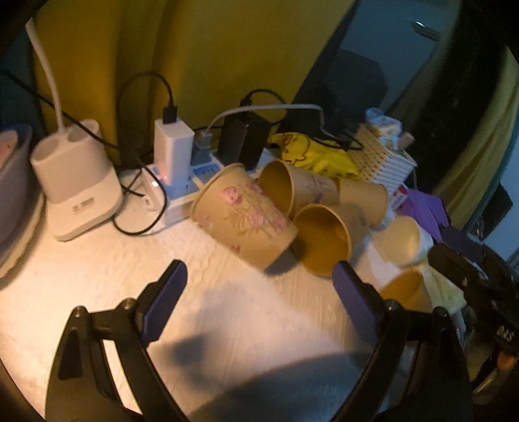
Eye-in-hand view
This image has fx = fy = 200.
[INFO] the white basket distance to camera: 10.4 in
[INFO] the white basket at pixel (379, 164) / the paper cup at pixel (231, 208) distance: 9.7 in
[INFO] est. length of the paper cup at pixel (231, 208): 3.3 in
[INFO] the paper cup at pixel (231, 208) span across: 2.2 in
